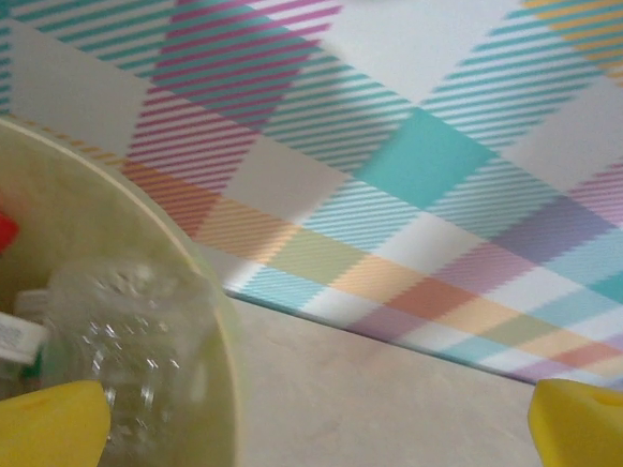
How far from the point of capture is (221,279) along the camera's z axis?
0.52 m

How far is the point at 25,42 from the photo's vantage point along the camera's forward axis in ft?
0.93

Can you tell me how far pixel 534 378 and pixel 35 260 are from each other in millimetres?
830

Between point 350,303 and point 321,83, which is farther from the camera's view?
point 350,303

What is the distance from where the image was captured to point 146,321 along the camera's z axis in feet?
0.69

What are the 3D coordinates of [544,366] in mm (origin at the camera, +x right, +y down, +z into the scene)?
(409, 235, 726)

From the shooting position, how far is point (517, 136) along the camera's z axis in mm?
329

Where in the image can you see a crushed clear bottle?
(129, 340)

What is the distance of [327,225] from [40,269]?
0.843 ft

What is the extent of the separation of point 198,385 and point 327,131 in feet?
0.70

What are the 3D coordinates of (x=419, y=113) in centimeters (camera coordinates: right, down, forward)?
(8.1, -9.0, 31.6)

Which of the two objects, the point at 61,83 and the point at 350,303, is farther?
the point at 350,303

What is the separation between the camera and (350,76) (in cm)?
29.3

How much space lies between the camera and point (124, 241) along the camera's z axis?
207 mm

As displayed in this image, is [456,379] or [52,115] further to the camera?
[456,379]

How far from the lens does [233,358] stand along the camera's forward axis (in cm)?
18.3

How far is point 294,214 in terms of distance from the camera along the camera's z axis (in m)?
0.42

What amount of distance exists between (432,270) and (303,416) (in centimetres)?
23.5
